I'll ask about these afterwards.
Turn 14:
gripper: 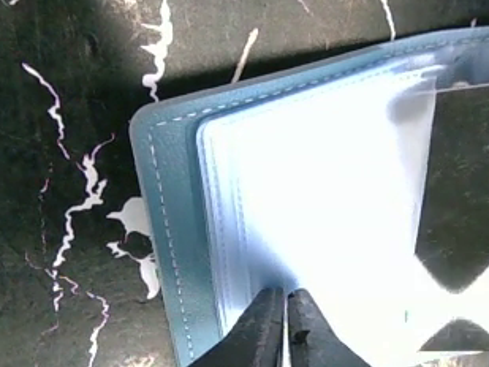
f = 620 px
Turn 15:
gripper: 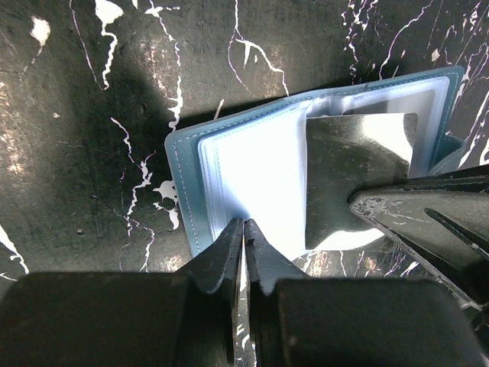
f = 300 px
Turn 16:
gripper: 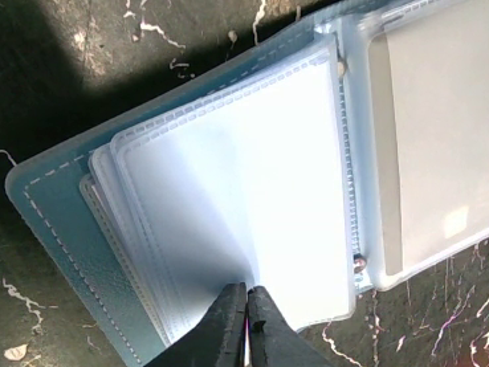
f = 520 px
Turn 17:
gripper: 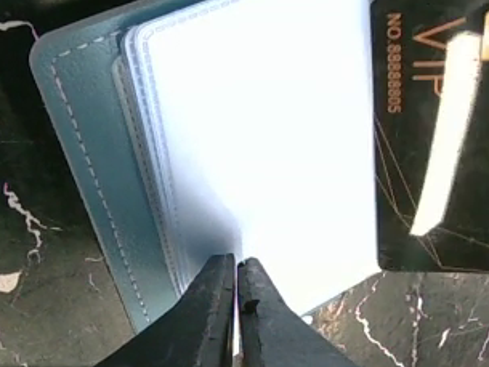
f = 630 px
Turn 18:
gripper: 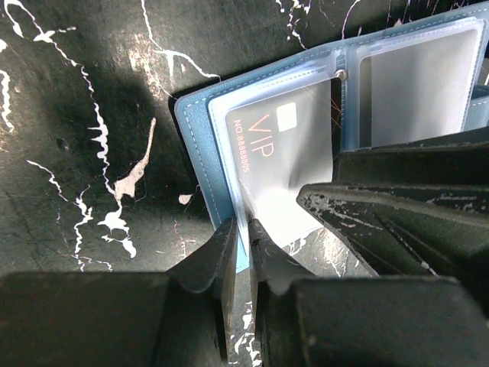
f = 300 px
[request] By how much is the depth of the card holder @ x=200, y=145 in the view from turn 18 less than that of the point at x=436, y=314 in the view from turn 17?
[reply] 9.8 centimeters
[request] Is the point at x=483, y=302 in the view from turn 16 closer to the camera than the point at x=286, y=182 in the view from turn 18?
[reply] Nope
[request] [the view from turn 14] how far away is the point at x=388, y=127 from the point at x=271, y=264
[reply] Around 4.2 centimeters
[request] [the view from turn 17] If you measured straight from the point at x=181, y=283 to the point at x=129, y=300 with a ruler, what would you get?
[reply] Around 1.3 centimeters
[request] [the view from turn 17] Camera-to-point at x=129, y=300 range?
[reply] Around 14.1 centimeters
